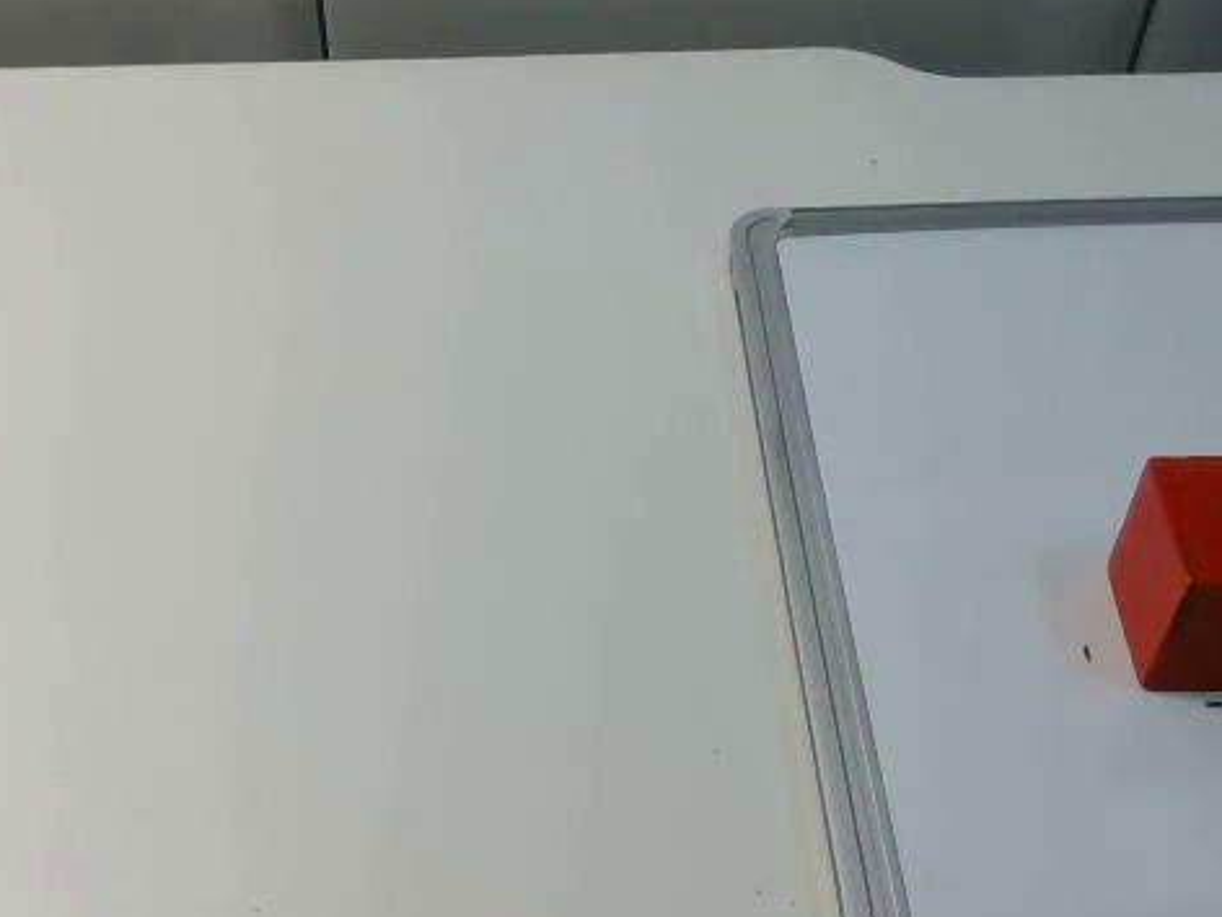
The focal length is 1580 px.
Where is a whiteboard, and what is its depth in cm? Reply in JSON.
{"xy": [1096, 835], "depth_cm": 44.9}
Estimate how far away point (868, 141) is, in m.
0.692
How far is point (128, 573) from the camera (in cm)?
53.1
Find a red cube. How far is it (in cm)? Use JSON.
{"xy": [1212, 560], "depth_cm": 44.1}
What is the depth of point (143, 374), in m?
0.601
